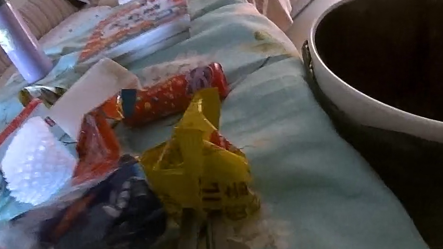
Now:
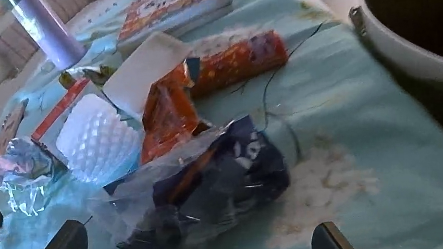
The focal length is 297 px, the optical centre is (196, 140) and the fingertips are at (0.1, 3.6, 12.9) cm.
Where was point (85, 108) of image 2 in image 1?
[26, 133]
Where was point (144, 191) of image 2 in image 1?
[35, 226]
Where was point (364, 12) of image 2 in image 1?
[311, 46]
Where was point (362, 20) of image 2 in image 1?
[310, 55]
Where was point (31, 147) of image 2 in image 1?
out of view
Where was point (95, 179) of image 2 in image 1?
[33, 201]
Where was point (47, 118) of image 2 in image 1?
[0, 135]
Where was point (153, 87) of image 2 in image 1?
[85, 117]
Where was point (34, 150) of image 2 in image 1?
out of view
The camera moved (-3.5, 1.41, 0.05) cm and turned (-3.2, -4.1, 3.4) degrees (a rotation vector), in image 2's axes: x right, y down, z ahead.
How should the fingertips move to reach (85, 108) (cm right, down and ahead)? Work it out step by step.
Same point in image 1: (26, 133)
Lens distortion: too large to triangulate
Estimated depth ≈ 22.6 cm
Right of the camera ≈ -9.0 cm
Down from the camera ≈ -2.6 cm
Offset = (right, down, depth) - fingertips = (-9.0, -2.6, 22.6) - (0.1, 3.6, 12.9) = (-9.1, -6.2, 9.7) cm
Between the fingers? no
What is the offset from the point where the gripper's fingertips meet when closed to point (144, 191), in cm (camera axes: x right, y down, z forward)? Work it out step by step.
Same point in image 1: (35, 226)
Lens distortion: too large to triangulate
Estimated depth ≈ 14.3 cm
Right of the camera = (x - centre x) * depth / focal length = (144 - 196) * 14.3 / 297 = -2.5 cm
Down from the camera = (y - centre y) * depth / focal length = (191 - 140) * 14.3 / 297 = 2.5 cm
Offset = (right, down, depth) - fingertips = (-2.5, 2.5, 14.3) - (0.1, 3.6, 12.9) = (-2.6, -1.1, 1.4) cm
Between the fingers? no
